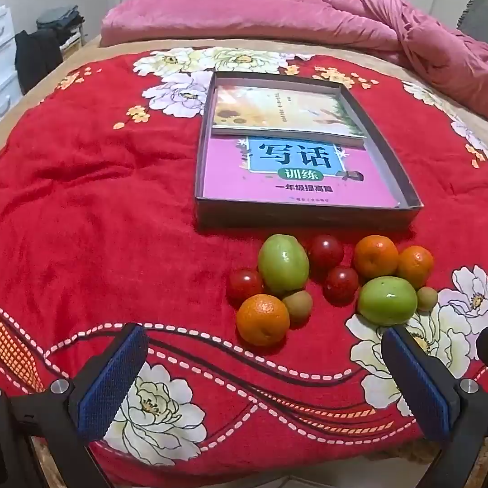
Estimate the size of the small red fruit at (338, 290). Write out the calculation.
True size ~ 3.5 cm
Opposite edges: (333, 304), (348, 267)
Size in pixels = sqrt((348 - 333)**2 + (304 - 267)**2) = 40 px
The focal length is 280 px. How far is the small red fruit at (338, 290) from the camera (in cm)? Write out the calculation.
Depth = focal length * true size / size in pixels = 280 * 3.5 / 40 = 24.5 cm
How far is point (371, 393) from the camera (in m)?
0.19
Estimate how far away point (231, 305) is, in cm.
21.5
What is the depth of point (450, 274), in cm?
24.8
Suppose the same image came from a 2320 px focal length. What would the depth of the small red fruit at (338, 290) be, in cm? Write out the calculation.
Depth = focal length * true size / size in pixels = 2320 * 3.5 / 40 = 203.0 cm
